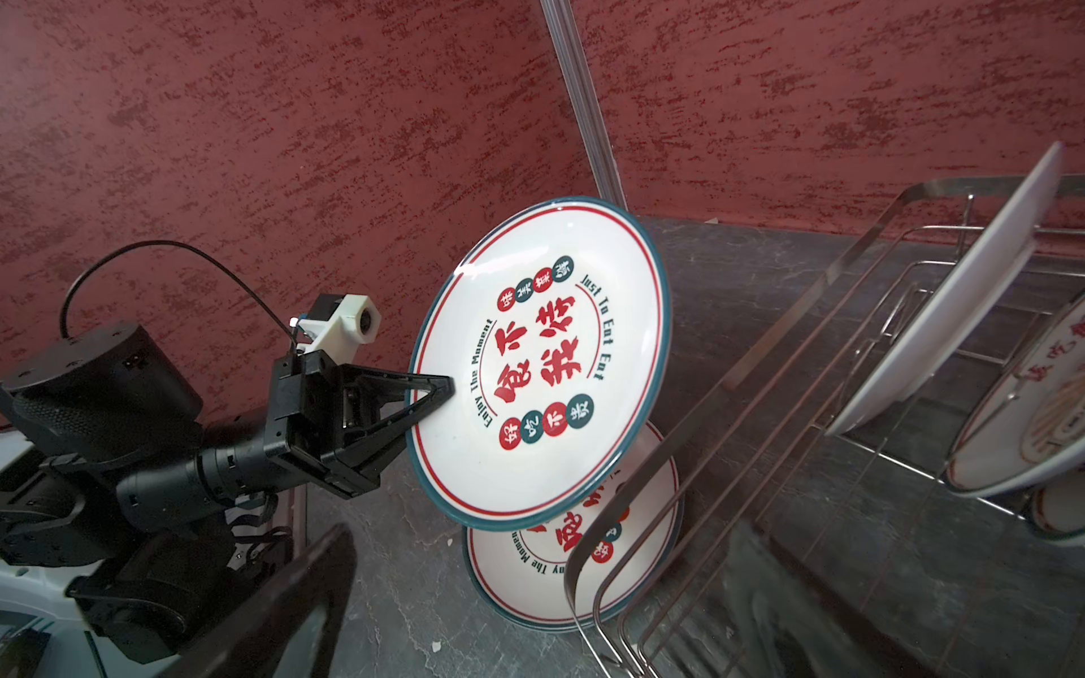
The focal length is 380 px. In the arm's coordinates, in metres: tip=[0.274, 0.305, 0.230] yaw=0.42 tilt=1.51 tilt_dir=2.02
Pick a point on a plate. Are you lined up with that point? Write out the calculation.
Plate: pixel (544, 333)
Spot straight below the gripper: below the image
Offset right in the image ≈ -0.006 m
Offset up in the image ≈ 0.154 m
Image right, in the arm's axes = (cos(yaw), sin(yaw)) = (cos(0.42), sin(0.42)) = (0.913, 0.408)
Image up, in the arm's axes = (-sin(yaw), cos(yaw)) = (-0.408, 0.913)
Move = offset right · image right + offset up · image up = -0.006 · (0.913, 0.408) + 0.154 · (-0.408, 0.913) = (-0.068, 0.138) m
Target = tip + move = (0.274, 0.305) + (-0.068, 0.138) = (0.206, 0.443) m
Distance to move = √((-0.068)² + 0.138²) = 0.154 m
Lined up (within 0.02 m)? 0.154 ≥ 0.02, so no
